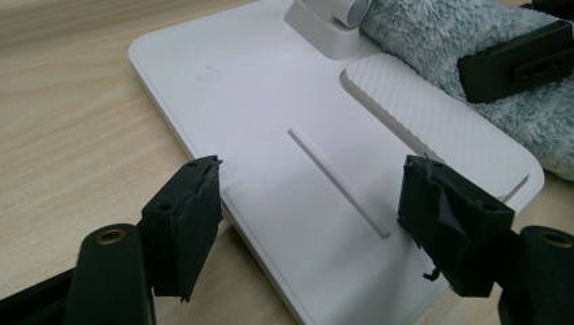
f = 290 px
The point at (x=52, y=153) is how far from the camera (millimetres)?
approximately 119 mm

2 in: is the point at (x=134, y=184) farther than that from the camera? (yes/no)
yes

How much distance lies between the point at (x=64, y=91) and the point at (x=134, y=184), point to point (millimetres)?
approximately 67 mm

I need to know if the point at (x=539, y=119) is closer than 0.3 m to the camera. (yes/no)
yes

